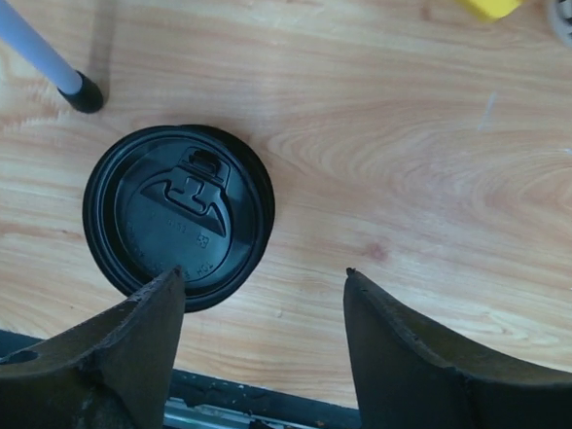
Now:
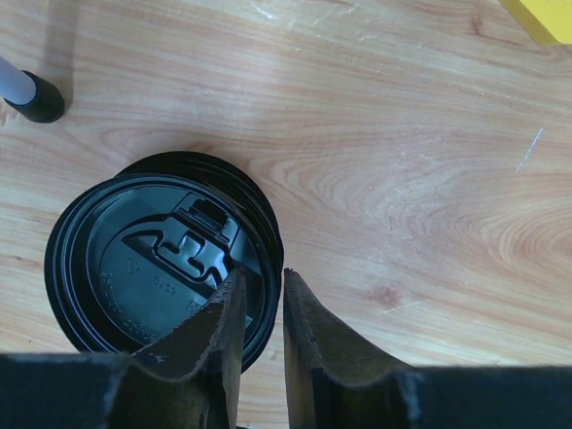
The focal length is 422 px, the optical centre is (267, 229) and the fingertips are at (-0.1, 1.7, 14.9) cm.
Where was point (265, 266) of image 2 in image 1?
[257, 200]
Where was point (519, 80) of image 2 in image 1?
[469, 53]
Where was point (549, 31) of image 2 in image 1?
[483, 10]
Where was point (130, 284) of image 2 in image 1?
[150, 229]
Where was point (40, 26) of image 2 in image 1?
[85, 41]
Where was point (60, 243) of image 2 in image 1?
[93, 198]
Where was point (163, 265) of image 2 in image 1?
[173, 206]
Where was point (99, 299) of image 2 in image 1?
[127, 247]
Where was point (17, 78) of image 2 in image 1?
[69, 72]
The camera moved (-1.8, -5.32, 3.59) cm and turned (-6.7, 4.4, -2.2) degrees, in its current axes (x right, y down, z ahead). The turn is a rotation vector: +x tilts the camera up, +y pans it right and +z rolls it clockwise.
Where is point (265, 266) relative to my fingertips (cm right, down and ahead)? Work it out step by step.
Same point in image 1: (257, 200)
Lens distortion: small
Without the rotation = (257, 200) rotated by (6.7, -4.4, 2.2) degrees = (226, 149)
Shift in y = 149 - 266 = -117 px
Pixels from centre = 149 - 229 = -80 px
Depth = (focal length × move down - pixels from centre × move ahead) / shift = (422 × (-5.32) - (-80) × 3.59) / (-117) = (-2245.04 - (-287.2)) / (-117) = -1957.84 / (-117) = 16.7 cm
Right of the camera = (x - centre x) × depth / focal length = (265 - 267) × 16.7 / 422 = -0.1 cm
Down from the camera = (y - centre y) × depth / focal length = (266 - 229) × 16.7 / 422 = 1.5 cm
Offset = (right, down, depth) - fingertips = (-0.1, 1.5, 16.7) - (-0.1, 1.7, 14.9) = (0.0, -0.2, 1.8) cm
Would closing now pinch that exact spot? maybe
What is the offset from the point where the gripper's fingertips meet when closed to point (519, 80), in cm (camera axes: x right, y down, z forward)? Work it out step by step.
Same point in image 1: (469, 53)
Lens distortion: small
Without the rotation = (469, 53) rotated by (6.7, -4.4, 2.2) degrees = (448, 7)
Shift in y = 7 - 80 = -73 px
Pixels from centre = 7 - 229 = -222 px
Depth = (focal length × move down - pixels from centre × move ahead) / shift = (422 × (-5.32) - (-222) × 3.59) / (-73) = (-2245.04 - (-796.98)) / (-73) = -1448.06 / (-73) = 19.8 cm
Right of the camera ≈ 12.0 cm
Down from the camera ≈ -7.1 cm
Offset = (right, down, depth) - fingertips = (12.0, -7.1, 19.8) - (-0.1, 1.7, 14.9) = (12.1, -8.8, 4.9) cm
Would closing now pinch that exact spot? no
